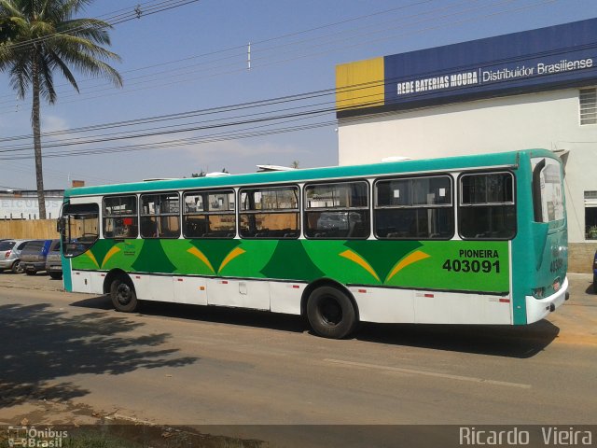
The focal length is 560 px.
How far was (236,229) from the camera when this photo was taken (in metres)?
11.0

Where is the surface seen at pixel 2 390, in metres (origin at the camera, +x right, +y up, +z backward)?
(-3.79, -2.13, -7.13)

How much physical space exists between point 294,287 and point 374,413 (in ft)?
14.4

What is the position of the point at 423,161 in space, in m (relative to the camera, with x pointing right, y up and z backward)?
(1.98, 0.98, -8.80)

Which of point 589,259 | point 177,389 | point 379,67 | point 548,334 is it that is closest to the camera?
point 177,389

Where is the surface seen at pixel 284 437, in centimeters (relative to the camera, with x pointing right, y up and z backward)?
(-13, -209, -546)

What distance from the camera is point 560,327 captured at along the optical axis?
408 inches

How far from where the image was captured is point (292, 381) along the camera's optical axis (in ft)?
24.2

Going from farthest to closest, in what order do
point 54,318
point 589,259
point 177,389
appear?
point 589,259 → point 54,318 → point 177,389

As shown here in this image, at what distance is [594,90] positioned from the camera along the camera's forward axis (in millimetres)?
18109

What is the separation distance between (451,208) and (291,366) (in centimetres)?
339

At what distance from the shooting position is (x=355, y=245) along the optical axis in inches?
376

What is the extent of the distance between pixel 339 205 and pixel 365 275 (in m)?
1.30

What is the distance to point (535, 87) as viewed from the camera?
746 inches

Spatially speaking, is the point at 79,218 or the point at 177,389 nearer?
the point at 177,389

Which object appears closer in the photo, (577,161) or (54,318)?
(54,318)

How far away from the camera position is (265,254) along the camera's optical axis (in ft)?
34.9

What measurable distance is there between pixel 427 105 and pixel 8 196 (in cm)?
6438

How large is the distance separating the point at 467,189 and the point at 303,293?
138 inches

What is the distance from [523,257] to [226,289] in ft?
18.9

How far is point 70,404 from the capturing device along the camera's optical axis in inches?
258

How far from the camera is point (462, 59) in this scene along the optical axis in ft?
67.7

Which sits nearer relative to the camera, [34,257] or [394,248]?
[394,248]
